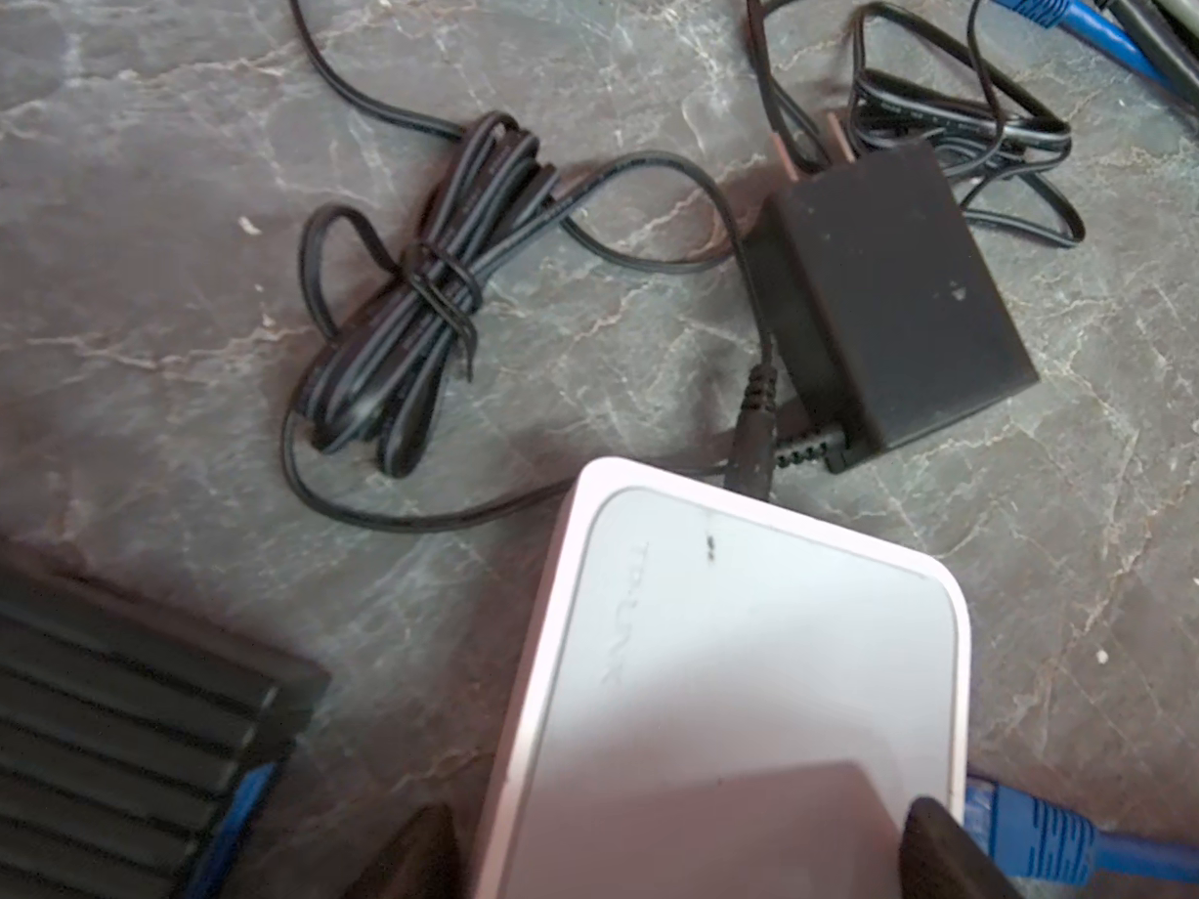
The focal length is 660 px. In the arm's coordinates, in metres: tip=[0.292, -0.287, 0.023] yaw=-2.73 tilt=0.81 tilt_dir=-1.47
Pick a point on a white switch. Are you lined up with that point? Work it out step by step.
White switch: pixel (721, 657)
Where the gripper would land, going straight down: (672, 846)
Offset right in the image ~ 0.004 m
Offset up in the image ~ 0.024 m
Image right, in the arm's axes = (cos(yaw), sin(yaw)) = (cos(-2.73), sin(-2.73)) = (-0.916, -0.400)
Image up, in the arm's axes = (-sin(yaw), cos(yaw)) = (0.400, -0.916)
Move = offset right * image right + offset up * image up = 0.004 * (-0.916, -0.400) + 0.024 * (0.400, -0.916) = (0.006, -0.024) m
New position = tip + move = (0.292, -0.287) + (0.006, -0.024) = (0.298, -0.311) m
Distance to move = sqrt(0.006**2 + (-0.024)**2) = 0.025 m
Lined up (within 0.02 m)? 0.025 >= 0.02, so no
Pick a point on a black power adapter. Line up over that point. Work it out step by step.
Black power adapter: pixel (882, 290)
Where the gripper would land, going straight down: (672, 846)
Offset right in the image ~ 0.035 m
Offset up in the image ~ 0.082 m
Image right, in the arm's axes = (cos(yaw), sin(yaw)) = (cos(-2.73), sin(-2.73)) = (-0.916, -0.400)
Image up, in the arm's axes = (-sin(yaw), cos(yaw)) = (0.400, -0.916)
Move = offset right * image right + offset up * image up = 0.035 * (-0.916, -0.400) + 0.082 * (0.400, -0.916) = (0.001, -0.089) m
New position = tip + move = (0.292, -0.287) + (0.001, -0.089) = (0.293, -0.376) m
Distance to move = sqrt(0.001**2 + (-0.089)**2) = 0.089 m
Already lined up (within 0.02 m)? 0.089 >= 0.02, so no
